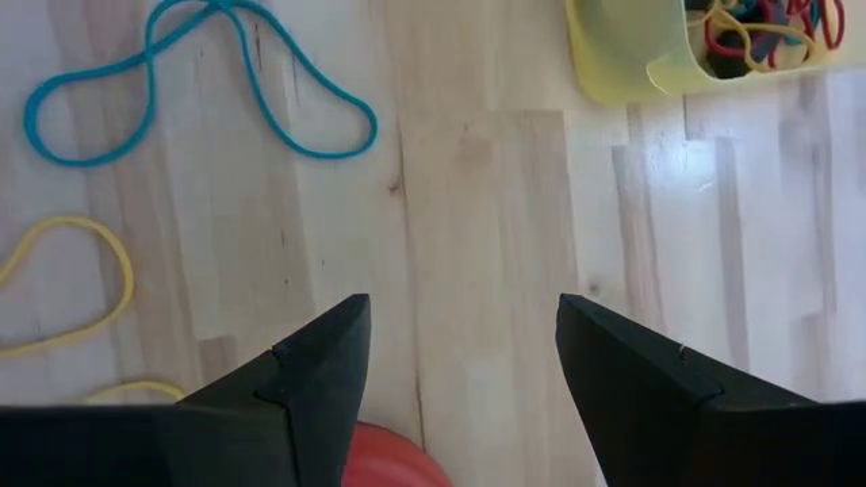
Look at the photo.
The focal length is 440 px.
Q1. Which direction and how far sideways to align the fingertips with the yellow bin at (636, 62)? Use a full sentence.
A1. Relative to the jaws, the side-to-side position of the yellow bin at (636, 62) is 7.7 centimeters to the right.

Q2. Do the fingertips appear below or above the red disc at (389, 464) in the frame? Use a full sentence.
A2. In the frame, the fingertips are above the red disc at (389, 464).

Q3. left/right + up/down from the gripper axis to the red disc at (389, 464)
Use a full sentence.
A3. To line the gripper up with the red disc at (389, 464) in its own frame, it should move 2.7 centimeters to the left and 8.4 centimeters down.

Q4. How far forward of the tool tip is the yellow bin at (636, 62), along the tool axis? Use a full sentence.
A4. Moving straight along its axis, the tool tip reaches the level of the yellow bin at (636, 62) after 10.6 centimeters.

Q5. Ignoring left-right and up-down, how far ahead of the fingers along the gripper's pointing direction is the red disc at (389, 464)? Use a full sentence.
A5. Along where the gripper points, the separation between its tips and the red disc at (389, 464) is 3.3 centimeters.

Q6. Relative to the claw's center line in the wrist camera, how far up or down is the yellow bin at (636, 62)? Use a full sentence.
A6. The gripper's vertical error to the yellow bin at (636, 62), expressed in its own frame, is 6.2 centimeters up.

